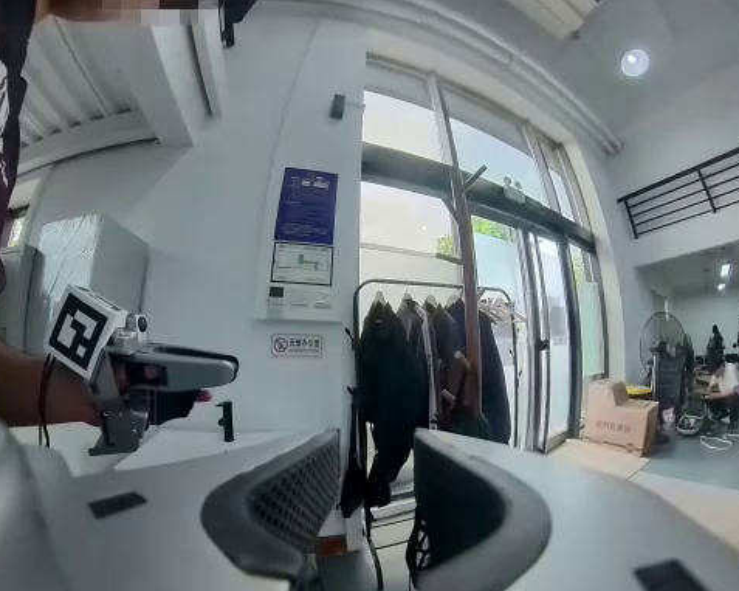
what is distance of the rack pole located at [468, 281] to the camera
(Unit: metres)
About 0.578m
what is distance of the spot at pixel [360, 286] to the camera
(Unit: metres)
About 1.172m
what is distance of the spot at pixel [233, 270] to the camera
(Unit: metres)
About 1.060m
what is distance of the spot at pixel [223, 252] to the camera
(Unit: metres)
About 1.065m
what is distance of the spot at pixel [174, 278] to the camera
(Unit: metres)
About 0.979m
what is distance of the spot at pixel [566, 163] to the camera
(Unit: metres)
About 3.023m
Who is nearer to the camera, the spot at pixel [507, 194] or the spot at pixel [581, 216]?
The spot at pixel [507, 194]
